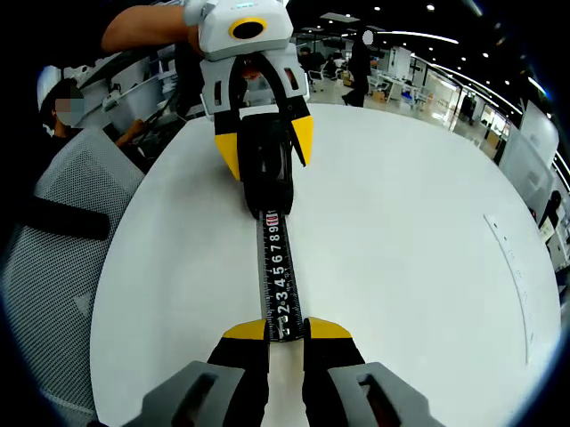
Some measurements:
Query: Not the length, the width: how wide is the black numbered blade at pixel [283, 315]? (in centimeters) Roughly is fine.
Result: About 2 centimeters, judging by the image.
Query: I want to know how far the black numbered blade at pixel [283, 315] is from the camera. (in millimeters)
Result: It's 116 millimeters away.
